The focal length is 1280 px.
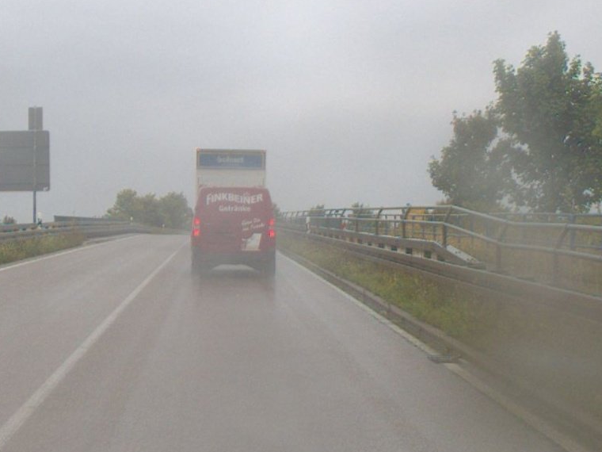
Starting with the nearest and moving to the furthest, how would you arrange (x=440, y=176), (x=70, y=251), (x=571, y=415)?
1. (x=571, y=415)
2. (x=70, y=251)
3. (x=440, y=176)

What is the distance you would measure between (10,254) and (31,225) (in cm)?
969

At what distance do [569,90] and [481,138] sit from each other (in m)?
19.8

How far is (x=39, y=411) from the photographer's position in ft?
30.5

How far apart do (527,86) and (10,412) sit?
31437 millimetres

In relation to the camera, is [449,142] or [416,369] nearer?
[416,369]

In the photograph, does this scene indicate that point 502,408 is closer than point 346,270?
Yes

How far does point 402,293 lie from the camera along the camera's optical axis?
63.4 feet

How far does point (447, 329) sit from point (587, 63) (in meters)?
25.5

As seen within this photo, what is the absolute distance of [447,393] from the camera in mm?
10619

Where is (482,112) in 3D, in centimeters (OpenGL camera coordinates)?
(828, 495, -5889)

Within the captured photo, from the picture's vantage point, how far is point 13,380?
10952 mm

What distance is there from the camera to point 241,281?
26.9m

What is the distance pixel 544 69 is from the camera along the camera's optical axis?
127 feet

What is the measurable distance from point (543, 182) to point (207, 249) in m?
16.2

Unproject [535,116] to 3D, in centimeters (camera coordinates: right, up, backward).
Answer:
(701, 310, -3857)

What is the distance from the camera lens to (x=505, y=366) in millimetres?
11784

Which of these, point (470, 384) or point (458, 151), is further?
point (458, 151)

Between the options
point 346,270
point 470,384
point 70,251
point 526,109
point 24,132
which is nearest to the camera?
point 470,384

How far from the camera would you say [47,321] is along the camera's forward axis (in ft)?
53.6

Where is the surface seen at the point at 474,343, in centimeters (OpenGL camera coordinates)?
(183, -118, -1368)

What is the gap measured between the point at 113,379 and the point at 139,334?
13.5 ft

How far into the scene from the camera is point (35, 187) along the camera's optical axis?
52.6 meters
